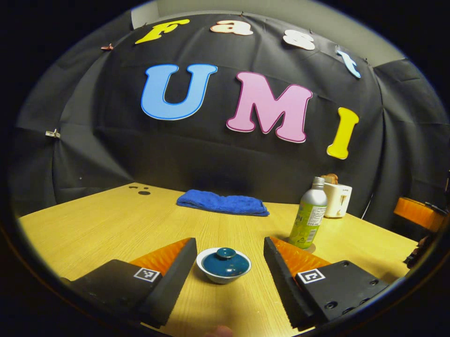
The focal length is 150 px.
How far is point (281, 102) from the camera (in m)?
0.56
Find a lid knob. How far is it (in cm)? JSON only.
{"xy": [226, 253], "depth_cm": 15.8}
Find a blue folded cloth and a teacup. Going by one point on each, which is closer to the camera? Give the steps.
Blue folded cloth: pixel (223, 203), depth ≈ 52.6 cm
Teacup: pixel (223, 273), depth ≈ 13.5 cm
Compare the depths: 13.5 < 52.6
Answer: teacup
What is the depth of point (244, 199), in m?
0.60
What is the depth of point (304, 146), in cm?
60.7
